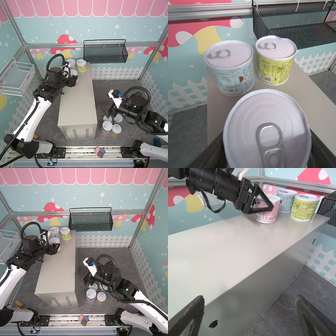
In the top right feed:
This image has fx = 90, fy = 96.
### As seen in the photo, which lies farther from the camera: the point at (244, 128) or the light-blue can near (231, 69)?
Looks like the light-blue can near (231, 69).

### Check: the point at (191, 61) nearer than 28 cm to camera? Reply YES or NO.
NO.

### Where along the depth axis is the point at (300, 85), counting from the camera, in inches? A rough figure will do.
Close to 7 in.

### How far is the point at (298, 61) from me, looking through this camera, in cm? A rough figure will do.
I'd estimate 59 cm.

